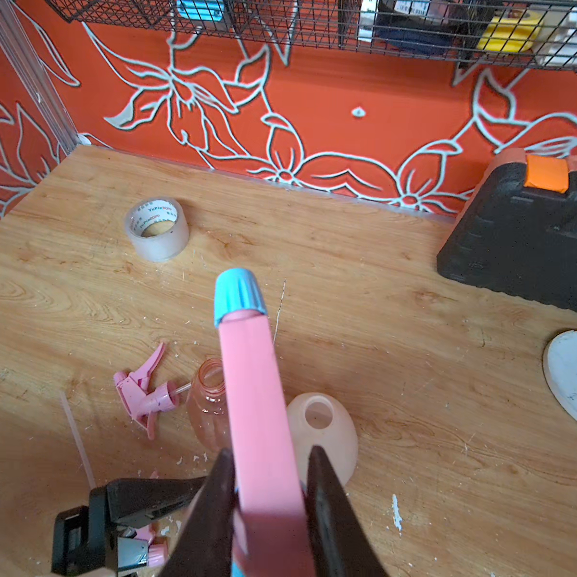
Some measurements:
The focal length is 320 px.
How far past the fingertips, in the pointing direction, is the pink nozzle at 144,394 in cm? Just the number.

22.8

Along the hand's own axes, what displacement gets it to the blue-tipped nozzle at 254,379 in cm? Just the number. Count left and up and forward as positive.

+0.6, +2.5, +0.7

Say whether the arm needs to shift left or right to align with the orange bottle at 209,399.

left

my fingertips and the pink scrap at 156,556, less than 20 cm apart?

No

Depth of the orange bottle at 209,399 from the viewer in cm? Just the number.

29.2

Where does the pink nozzle at 144,394 sit, left or right, with respect to the gripper?

left

